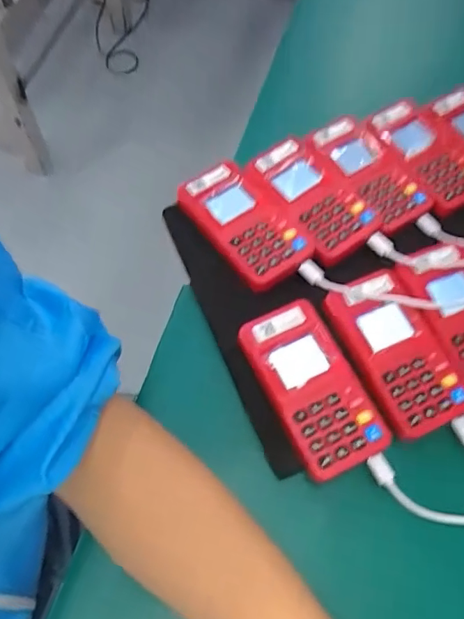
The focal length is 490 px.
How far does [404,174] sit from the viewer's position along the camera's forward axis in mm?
427

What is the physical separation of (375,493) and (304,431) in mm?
63

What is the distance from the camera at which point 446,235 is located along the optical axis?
0.416 meters

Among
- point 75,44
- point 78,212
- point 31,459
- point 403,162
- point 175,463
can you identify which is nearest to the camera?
point 31,459

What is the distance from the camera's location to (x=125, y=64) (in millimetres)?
1387

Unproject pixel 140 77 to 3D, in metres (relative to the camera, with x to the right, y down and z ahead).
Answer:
(-0.265, -0.672, 1.427)

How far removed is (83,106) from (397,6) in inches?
41.05

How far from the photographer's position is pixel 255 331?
35.8 centimetres

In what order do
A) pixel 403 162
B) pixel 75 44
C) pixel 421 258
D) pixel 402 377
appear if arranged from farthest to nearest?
pixel 75 44
pixel 403 162
pixel 421 258
pixel 402 377

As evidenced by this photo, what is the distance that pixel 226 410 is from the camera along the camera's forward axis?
376 mm

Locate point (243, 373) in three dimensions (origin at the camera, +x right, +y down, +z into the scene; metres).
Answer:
(0.009, 0.049, 0.377)

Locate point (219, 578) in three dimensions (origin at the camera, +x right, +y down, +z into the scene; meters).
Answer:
(-0.007, 0.144, 0.264)

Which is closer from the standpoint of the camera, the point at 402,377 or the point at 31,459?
the point at 31,459

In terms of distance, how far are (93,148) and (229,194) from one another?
1299 mm

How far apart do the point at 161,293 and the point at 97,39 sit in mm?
900

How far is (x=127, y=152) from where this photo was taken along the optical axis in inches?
60.79

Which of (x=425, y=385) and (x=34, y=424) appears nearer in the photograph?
(x=34, y=424)

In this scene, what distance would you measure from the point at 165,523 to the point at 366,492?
141 millimetres

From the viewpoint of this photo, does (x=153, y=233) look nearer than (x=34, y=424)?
No

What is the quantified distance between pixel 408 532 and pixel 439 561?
0.081 feet

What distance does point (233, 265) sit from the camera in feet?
1.278

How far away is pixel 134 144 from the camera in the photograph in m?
1.535

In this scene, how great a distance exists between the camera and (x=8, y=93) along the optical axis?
101.6 centimetres
